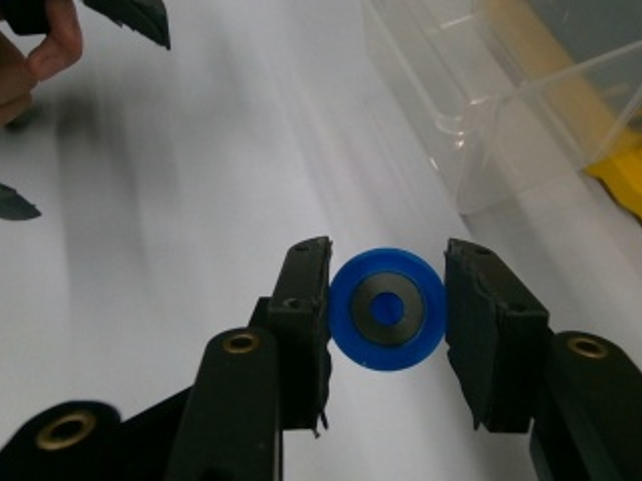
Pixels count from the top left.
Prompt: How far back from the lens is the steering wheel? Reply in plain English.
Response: I can't find the steering wheel in this picture.

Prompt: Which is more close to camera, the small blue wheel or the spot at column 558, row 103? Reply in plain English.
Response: Between the small blue wheel and the spot at column 558, row 103, the one that comes first in depth is the small blue wheel.

